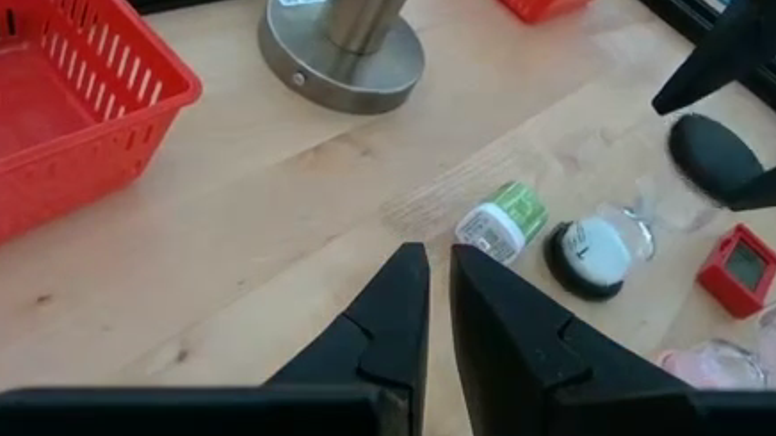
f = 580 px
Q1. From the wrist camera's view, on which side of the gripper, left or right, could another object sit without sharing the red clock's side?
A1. left

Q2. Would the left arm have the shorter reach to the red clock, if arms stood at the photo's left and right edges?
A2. no

